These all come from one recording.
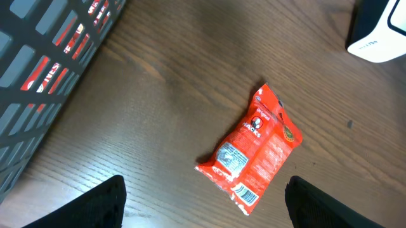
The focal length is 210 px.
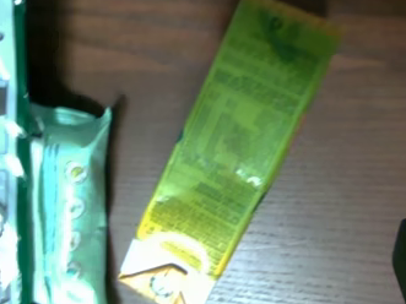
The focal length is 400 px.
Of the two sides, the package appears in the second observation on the right.
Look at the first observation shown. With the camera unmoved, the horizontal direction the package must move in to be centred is right.
